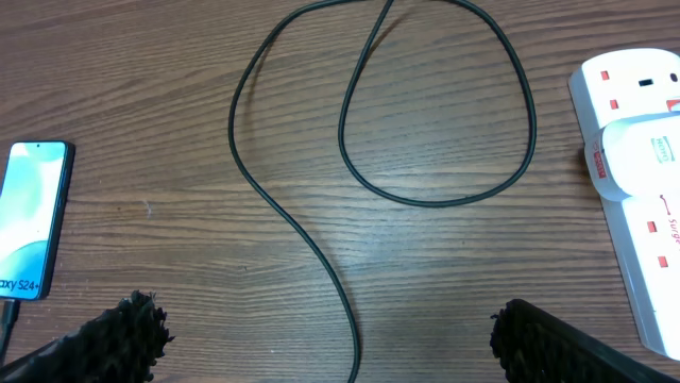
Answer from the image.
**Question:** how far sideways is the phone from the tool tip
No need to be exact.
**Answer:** Left 31 centimeters.

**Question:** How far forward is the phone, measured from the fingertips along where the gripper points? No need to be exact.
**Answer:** ~24 centimeters.

